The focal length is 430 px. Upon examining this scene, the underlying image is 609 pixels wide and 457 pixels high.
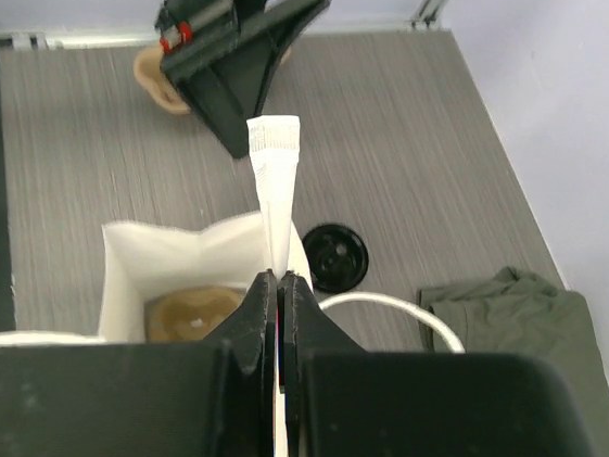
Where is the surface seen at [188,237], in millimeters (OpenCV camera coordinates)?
(-69, 5, 252)

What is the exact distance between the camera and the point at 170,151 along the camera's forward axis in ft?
1.803

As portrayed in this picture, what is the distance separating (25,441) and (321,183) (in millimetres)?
562

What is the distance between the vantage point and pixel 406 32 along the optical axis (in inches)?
28.74

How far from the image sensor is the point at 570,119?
58.0 cm

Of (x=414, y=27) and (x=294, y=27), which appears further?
(x=414, y=27)

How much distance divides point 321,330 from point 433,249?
0.526m

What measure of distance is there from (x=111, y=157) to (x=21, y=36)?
0.785ft

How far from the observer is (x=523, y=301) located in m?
0.559

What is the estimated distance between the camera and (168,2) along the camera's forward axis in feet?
0.846

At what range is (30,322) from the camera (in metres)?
0.442

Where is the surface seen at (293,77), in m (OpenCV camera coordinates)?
(-0.017, -0.226, 0.639)

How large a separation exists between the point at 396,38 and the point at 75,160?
0.537 m

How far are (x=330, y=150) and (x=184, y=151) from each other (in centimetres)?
20.2

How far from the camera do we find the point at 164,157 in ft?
1.785

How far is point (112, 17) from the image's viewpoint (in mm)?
620

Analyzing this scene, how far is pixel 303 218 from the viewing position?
56.1 centimetres

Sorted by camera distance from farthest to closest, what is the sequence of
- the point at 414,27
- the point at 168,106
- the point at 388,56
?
1. the point at 414,27
2. the point at 388,56
3. the point at 168,106

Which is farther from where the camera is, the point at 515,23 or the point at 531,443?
the point at 515,23

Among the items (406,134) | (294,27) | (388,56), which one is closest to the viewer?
(294,27)

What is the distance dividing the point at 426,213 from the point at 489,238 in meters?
0.101

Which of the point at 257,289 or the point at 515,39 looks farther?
the point at 515,39

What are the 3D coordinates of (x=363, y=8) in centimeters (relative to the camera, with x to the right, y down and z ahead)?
(10.1, -38.0, 73.7)
